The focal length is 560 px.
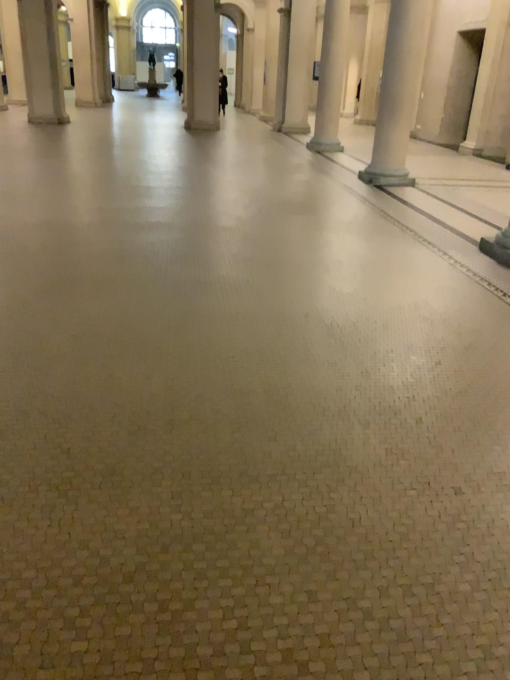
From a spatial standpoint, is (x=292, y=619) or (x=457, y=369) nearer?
(x=292, y=619)

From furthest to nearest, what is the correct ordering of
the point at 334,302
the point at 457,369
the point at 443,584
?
1. the point at 334,302
2. the point at 457,369
3. the point at 443,584

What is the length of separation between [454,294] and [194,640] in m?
3.60

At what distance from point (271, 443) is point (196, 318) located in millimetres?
1502

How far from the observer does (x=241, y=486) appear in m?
2.29

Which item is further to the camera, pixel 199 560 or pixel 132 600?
pixel 199 560

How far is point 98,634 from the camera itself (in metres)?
1.65

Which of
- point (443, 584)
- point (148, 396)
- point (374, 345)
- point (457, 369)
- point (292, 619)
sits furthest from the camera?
point (374, 345)

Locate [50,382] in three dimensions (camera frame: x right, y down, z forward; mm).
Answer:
(-1075, 264, 2979)

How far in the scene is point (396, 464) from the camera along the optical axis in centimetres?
247

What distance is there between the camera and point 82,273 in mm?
4543

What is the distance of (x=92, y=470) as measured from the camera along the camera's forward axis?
7.67 feet

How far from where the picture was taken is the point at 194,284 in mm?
4465

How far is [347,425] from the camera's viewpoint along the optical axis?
2.74 meters

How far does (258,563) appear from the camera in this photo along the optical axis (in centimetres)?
192

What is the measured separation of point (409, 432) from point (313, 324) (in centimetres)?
134

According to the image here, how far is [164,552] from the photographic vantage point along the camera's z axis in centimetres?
195

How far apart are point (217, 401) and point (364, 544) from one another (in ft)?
3.67

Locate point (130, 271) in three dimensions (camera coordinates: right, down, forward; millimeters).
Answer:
(-1022, -509, 4656)

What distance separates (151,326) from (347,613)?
2.36 meters

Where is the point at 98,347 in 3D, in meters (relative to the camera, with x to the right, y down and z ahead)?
(-0.93, 0.09, 3.38)

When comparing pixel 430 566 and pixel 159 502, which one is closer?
pixel 430 566

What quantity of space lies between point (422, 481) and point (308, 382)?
0.92 m
